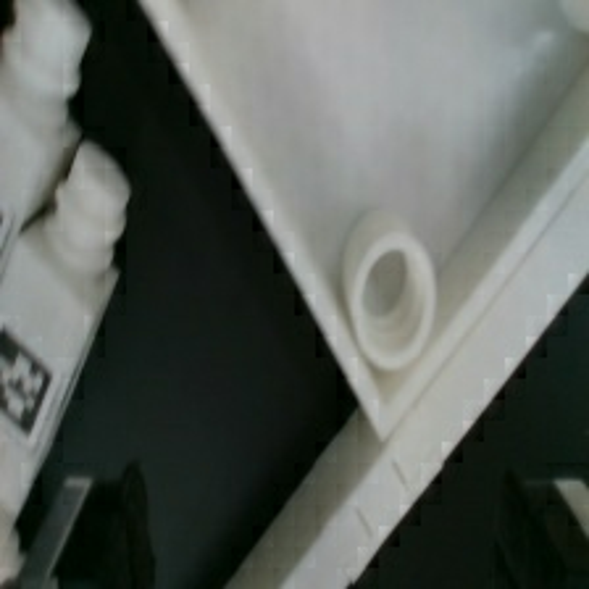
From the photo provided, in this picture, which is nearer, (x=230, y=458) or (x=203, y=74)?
(x=203, y=74)

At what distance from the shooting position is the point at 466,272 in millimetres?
176

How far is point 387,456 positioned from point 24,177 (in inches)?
5.88

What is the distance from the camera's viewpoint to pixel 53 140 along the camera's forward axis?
0.148 meters

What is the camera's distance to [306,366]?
7.73 inches

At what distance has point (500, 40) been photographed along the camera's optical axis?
0.175 meters

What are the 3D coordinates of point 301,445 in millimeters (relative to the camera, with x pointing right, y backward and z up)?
(1, -204, -43)

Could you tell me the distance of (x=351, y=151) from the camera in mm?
179

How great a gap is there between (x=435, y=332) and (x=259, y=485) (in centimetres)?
9.5

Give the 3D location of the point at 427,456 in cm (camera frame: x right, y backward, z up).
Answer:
(5.5, -17.9, -4.0)

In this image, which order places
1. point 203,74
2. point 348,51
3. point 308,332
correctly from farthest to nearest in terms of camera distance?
point 308,332 → point 348,51 → point 203,74

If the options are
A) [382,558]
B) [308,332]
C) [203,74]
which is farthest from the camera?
[382,558]

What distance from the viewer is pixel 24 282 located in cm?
14.9

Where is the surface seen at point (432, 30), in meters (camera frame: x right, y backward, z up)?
(0.055, -0.172, 0.060)

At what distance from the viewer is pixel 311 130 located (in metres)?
0.176

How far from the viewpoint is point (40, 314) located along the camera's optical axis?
152 millimetres

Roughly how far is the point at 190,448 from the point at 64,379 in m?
0.061

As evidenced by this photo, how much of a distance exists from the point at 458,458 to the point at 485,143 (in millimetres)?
90

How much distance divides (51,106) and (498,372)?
0.181 metres

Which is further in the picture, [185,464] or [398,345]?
[185,464]

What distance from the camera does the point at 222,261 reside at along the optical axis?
18.4 cm

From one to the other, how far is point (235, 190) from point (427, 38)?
88 mm
